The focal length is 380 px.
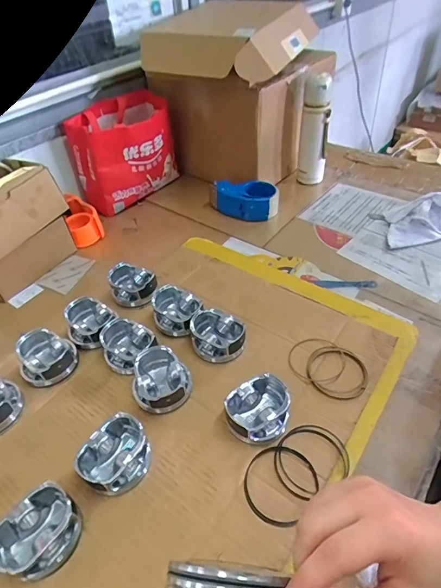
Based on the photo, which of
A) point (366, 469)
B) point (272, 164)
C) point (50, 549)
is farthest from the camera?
point (272, 164)

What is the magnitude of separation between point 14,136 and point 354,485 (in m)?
0.845

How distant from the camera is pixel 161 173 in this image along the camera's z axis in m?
0.921

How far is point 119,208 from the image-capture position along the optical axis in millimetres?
908

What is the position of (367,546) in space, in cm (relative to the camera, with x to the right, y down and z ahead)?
(7.8, 13.4, 20.2)

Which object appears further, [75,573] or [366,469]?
[366,469]

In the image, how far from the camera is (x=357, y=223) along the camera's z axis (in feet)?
2.713

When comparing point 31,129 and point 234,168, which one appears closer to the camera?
point 31,129

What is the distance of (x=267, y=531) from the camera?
1.399 feet

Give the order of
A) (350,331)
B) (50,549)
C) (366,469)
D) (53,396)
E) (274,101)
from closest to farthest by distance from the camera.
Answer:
(50,549) < (366,469) < (53,396) < (350,331) < (274,101)

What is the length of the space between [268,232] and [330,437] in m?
0.484

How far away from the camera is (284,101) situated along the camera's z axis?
83.0cm

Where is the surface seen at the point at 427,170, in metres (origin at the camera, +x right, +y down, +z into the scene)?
(0.537, -0.321, 0.984)

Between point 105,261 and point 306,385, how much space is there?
0.530 metres

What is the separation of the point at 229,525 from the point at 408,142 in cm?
211.2

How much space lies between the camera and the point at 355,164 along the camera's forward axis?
101.3 cm

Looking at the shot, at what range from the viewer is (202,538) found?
1.397 ft

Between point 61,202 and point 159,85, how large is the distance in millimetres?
375

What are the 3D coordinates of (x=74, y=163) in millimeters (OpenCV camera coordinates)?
(-334, -299, 866)

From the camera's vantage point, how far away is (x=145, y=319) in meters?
0.673

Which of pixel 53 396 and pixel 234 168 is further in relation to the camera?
pixel 234 168

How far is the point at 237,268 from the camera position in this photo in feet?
2.472

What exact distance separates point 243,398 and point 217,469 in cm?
9.4
